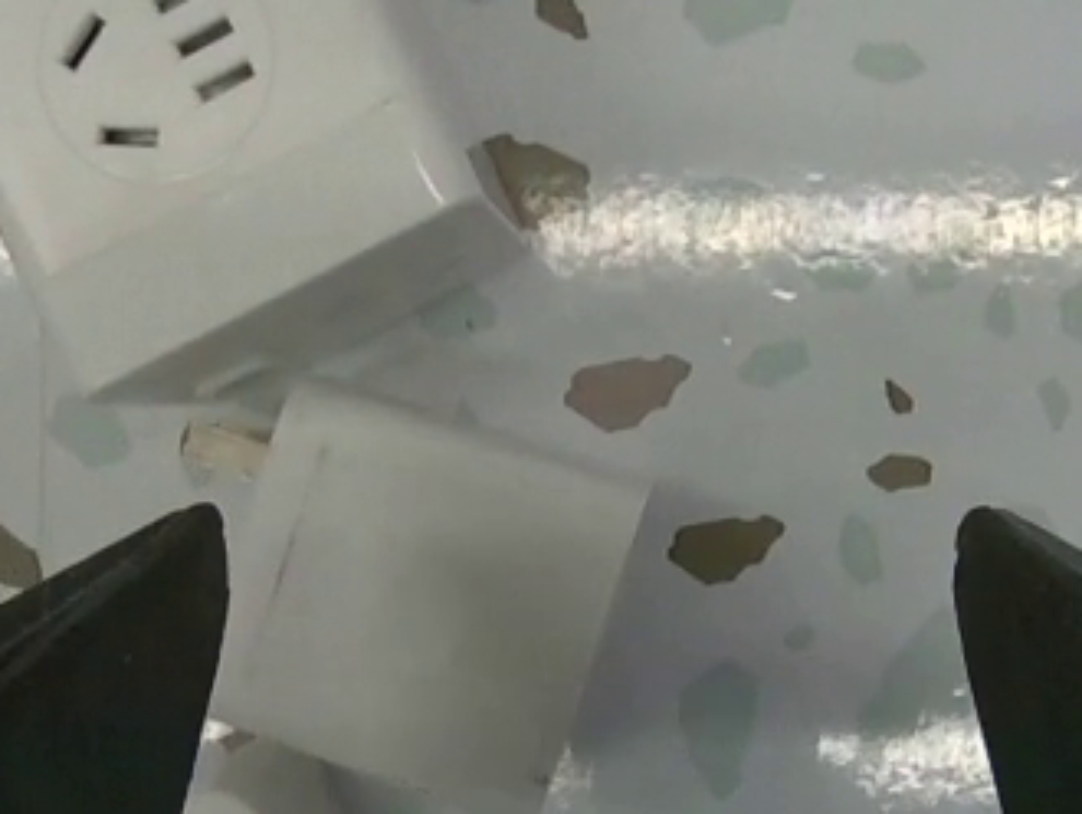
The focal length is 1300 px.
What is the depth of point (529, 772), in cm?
18.6
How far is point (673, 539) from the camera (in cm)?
21.6
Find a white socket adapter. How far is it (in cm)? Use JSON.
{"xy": [204, 113], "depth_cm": 16.3}
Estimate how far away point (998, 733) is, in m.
0.135
